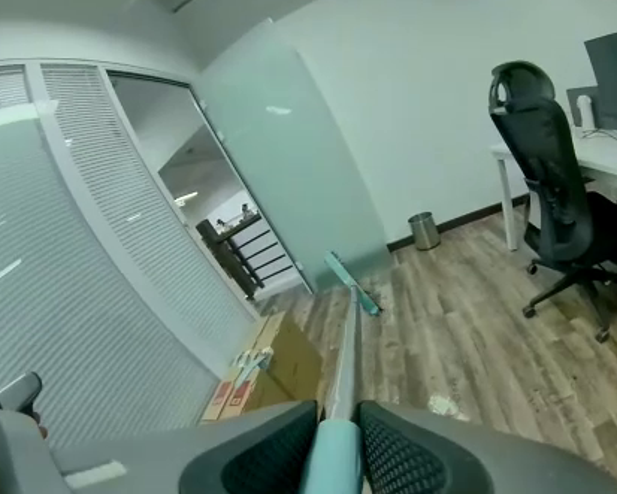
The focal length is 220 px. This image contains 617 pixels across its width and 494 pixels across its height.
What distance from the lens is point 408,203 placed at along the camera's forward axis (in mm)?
1991

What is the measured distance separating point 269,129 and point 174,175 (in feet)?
5.895

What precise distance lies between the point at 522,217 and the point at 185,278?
2.623 m

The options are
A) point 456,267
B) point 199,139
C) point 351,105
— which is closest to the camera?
point 456,267

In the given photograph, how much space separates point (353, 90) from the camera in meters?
1.761

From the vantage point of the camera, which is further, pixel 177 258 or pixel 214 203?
pixel 214 203

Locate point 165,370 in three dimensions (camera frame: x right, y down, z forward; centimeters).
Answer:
(-61.9, 48.4, 78.6)

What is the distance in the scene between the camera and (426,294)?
138.7cm

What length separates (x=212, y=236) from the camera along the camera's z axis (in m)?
2.885

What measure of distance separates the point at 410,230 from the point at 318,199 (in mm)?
935

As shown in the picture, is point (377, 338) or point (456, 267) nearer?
point (377, 338)

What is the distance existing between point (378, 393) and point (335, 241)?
1397mm

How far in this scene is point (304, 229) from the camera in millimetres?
2116

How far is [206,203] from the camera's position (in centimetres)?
298.7

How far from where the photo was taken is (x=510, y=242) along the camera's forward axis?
1.260 metres

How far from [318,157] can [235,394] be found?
177.1 centimetres

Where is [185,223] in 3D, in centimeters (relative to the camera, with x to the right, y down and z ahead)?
(-70.2, -15.3, 126.1)

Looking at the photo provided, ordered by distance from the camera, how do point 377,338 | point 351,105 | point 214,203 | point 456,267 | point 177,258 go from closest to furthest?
point 177,258 < point 377,338 < point 456,267 < point 351,105 < point 214,203

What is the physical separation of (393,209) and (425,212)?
1.004 ft

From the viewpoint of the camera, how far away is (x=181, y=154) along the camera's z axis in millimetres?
2748

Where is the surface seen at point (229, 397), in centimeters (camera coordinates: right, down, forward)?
(-35.5, 61.3, 80.0)

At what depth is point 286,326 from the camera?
1184 mm

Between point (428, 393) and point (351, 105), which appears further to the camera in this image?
point (351, 105)
